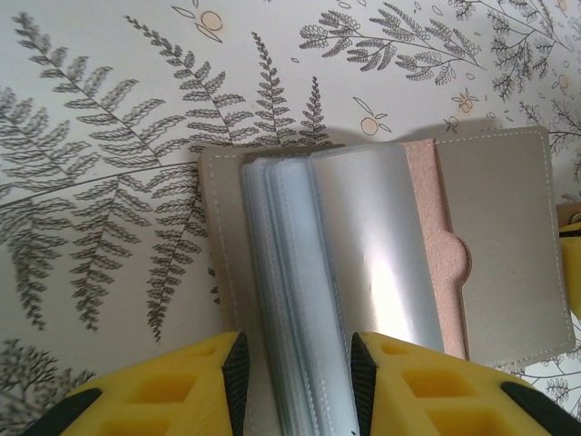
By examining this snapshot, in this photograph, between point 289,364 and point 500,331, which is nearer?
point 289,364

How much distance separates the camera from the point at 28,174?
98 millimetres

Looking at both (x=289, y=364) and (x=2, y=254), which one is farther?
(x=289, y=364)

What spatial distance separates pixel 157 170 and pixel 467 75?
161 mm

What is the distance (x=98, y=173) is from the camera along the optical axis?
10.5 centimetres

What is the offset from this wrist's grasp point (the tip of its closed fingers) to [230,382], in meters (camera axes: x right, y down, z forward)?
(-0.015, 0.000, -0.021)

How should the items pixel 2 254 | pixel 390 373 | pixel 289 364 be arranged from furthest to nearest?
pixel 289 364 → pixel 2 254 → pixel 390 373

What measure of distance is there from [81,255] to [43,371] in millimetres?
32

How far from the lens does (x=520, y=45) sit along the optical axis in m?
0.204

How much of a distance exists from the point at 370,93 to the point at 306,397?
0.402 ft

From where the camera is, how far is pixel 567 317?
161mm

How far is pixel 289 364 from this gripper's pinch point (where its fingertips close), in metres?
0.025

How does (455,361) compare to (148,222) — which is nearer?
(455,361)

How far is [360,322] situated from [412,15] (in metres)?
0.146

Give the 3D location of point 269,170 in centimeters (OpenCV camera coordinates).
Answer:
(-0.8, -1.6, 11.6)

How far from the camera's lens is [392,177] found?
5.14 inches

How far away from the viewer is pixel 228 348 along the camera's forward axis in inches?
3.11

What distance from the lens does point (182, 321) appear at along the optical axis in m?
0.110

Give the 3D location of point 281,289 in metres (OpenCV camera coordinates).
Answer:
(-0.004, 0.022, 0.113)

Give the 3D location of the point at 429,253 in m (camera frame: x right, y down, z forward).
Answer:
(0.056, 0.014, 0.145)

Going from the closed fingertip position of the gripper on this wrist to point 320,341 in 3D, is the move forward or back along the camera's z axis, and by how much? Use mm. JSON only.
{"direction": "forward", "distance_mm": 22}

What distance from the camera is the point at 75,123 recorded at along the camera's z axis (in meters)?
0.104

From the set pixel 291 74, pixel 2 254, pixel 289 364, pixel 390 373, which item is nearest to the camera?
pixel 390 373

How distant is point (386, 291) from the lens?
125mm

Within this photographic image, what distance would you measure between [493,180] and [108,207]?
149mm

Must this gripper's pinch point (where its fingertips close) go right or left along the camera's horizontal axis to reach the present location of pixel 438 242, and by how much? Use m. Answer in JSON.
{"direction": "right", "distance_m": 0.058}

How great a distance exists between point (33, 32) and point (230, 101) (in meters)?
0.059
